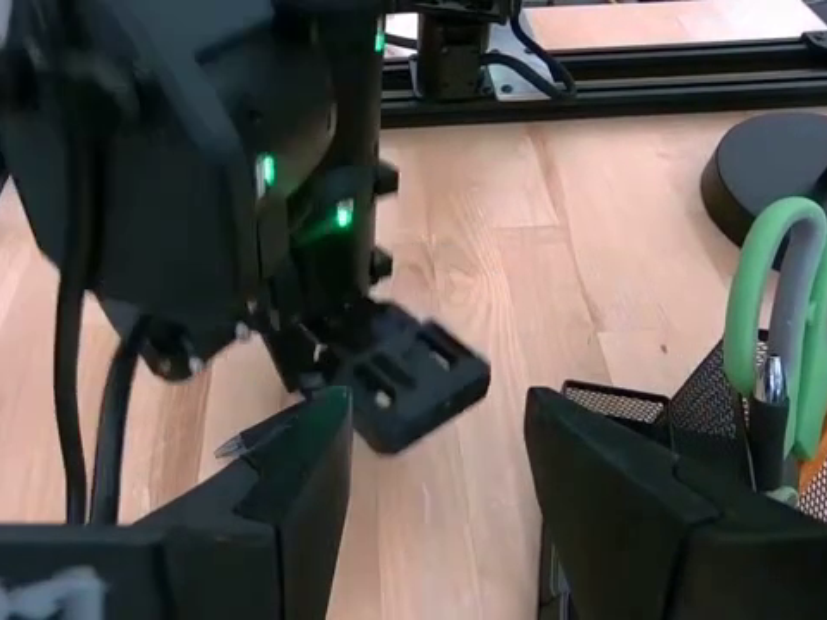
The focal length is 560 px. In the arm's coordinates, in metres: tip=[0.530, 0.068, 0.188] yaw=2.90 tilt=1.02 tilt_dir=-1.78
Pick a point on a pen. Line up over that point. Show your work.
Pen: pixel (769, 403)
Spot straight below the gripper: (426, 600)
Gap right in the image: about 0.117 m
Gap up in the image: about 0.040 m
Image right, in the arm's axes = (cos(yaw), sin(yaw)) = (cos(2.90), sin(2.90)) = (-0.971, 0.239)
Image up, in the arm's axes = (-sin(yaw), cos(yaw)) = (-0.239, -0.971)
Move = gap right * image right + gap up * image up = 0.117 * (-0.971, 0.239) + 0.040 * (-0.239, -0.971) = (-0.123, -0.011) m
Target = tip + move = (0.530, 0.068) + (-0.123, -0.011) = (0.407, 0.057) m
Length of the move = sqrt((-0.123)^2 + (-0.011)^2) = 0.123 m
Lined up before moving (within 0.02 m)? 0.123 >= 0.02, so no
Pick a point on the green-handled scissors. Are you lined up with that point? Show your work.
Green-handled scissors: pixel (815, 345)
Spot straight below the gripper: (426, 600)
Gap right in the image: about 0.143 m
Gap up in the image: about 0.063 m
Image right, in the arm's axes = (cos(yaw), sin(yaw)) = (cos(2.90), sin(2.90)) = (-0.971, 0.239)
Image up, in the arm's axes = (-sin(yaw), cos(yaw)) = (-0.239, -0.971)
Move = gap right * image right + gap up * image up = 0.143 * (-0.971, 0.239) + 0.063 * (-0.239, -0.971) = (-0.154, -0.027) m
Target = tip + move = (0.530, 0.068) + (-0.154, -0.027) = (0.376, 0.041) m
Length of the move = sqrt((-0.154)^2 + (-0.027)^2) = 0.156 m
Lined up (within 0.02 m)? 0.156 >= 0.02, so no
